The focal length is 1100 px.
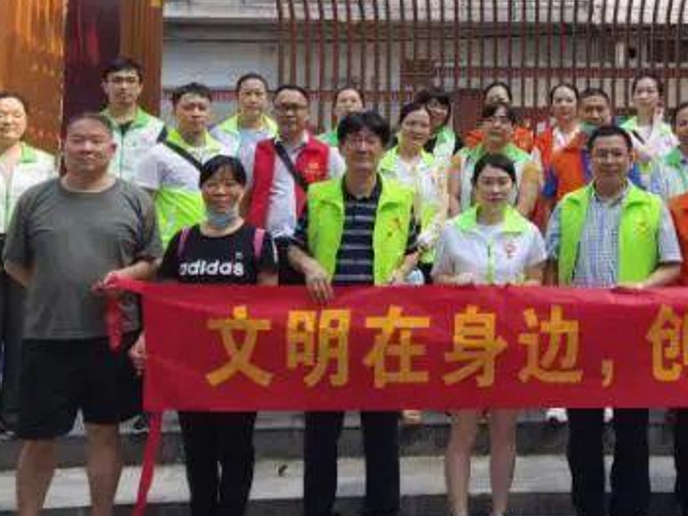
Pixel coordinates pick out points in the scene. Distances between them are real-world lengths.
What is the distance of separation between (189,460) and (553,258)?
1.59m

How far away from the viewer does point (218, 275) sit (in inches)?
172

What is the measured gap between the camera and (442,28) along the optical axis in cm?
885

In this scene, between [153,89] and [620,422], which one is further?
[153,89]

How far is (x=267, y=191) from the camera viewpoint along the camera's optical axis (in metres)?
5.25

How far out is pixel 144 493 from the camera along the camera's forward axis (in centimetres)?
451

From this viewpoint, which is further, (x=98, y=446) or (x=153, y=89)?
(x=153, y=89)

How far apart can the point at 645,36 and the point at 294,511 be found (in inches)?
219

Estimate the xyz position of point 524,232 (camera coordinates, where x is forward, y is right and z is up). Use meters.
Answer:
(4.36, 0.72, 0.10)

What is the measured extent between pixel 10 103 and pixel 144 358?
1402mm

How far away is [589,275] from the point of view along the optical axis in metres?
4.34

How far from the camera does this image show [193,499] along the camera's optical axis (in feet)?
14.6

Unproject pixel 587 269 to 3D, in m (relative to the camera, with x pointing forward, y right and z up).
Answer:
(4.35, 0.97, -0.05)

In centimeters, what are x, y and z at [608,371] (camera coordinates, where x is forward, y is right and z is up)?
(419, 101, -44)

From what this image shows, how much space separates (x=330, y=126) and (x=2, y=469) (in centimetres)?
385

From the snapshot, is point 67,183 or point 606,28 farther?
point 606,28

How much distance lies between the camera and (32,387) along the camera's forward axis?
436 cm

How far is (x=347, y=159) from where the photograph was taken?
4299 mm

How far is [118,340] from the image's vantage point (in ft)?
14.2

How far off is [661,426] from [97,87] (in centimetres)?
460

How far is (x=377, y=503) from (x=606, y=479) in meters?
1.04
